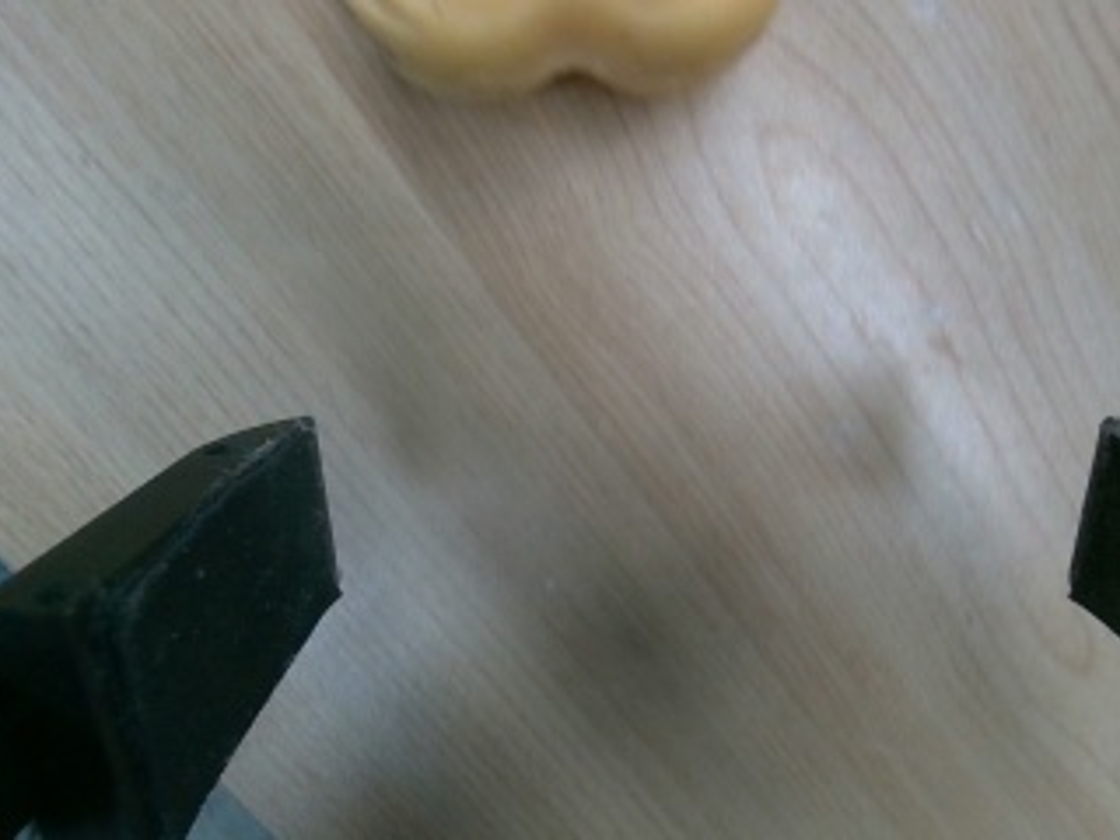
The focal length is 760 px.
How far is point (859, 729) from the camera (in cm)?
12.6
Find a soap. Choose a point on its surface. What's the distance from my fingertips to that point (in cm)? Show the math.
Where the fingertips would meet: at (720, 463), depth ≈ 11.2 cm
Soap: at (568, 43), depth ≈ 8.6 cm
Forward = object depth - fingertip depth = 8.6 - 11.2 = -2.6 cm
Right of the fingertips ≈ -1.9 cm
Down from the fingertips ≈ -4.9 cm
Straight-line distance = sqrt(forward^2 + right^2 + down^2) = sqrt((-2.6)^2 + (-1.9)^2 + (-4.9)^2) = 5.9 cm
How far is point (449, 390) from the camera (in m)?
0.113
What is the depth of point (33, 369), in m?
0.107
